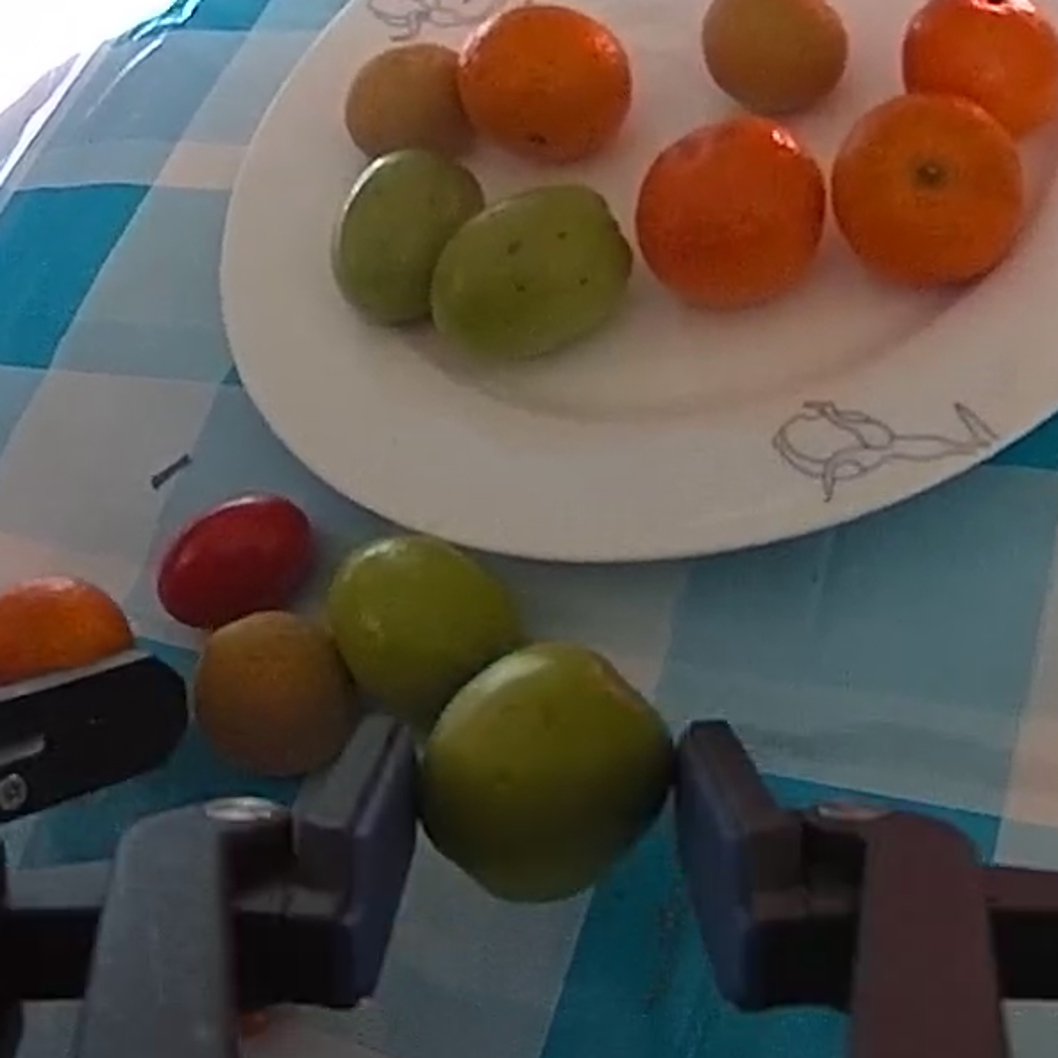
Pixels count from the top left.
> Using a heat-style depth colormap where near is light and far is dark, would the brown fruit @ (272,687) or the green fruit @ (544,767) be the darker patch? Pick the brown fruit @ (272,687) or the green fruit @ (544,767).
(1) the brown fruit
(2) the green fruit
(1)
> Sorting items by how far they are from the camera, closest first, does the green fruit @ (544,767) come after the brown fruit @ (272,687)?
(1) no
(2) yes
(1)
